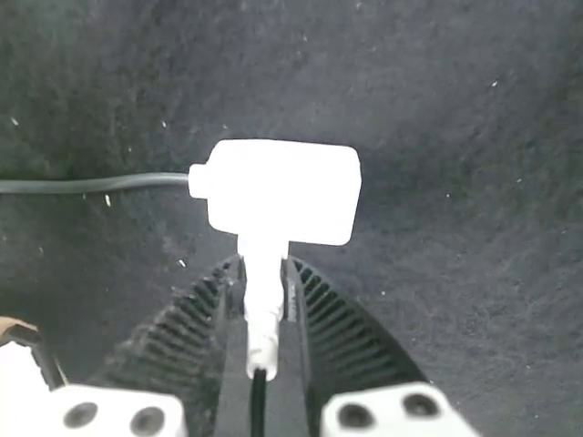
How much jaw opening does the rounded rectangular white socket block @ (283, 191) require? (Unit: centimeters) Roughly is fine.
Somewhere near 3 cm.
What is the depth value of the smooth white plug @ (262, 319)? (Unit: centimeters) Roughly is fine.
It's roughly 12 cm from the lens.
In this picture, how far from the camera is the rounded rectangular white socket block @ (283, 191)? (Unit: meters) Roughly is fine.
I'd estimate 0.12 m.
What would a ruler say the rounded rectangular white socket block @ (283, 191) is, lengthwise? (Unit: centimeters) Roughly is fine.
Probably 5 cm.
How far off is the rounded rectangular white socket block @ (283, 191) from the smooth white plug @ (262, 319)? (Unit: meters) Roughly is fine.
The distance is about 0.04 m.
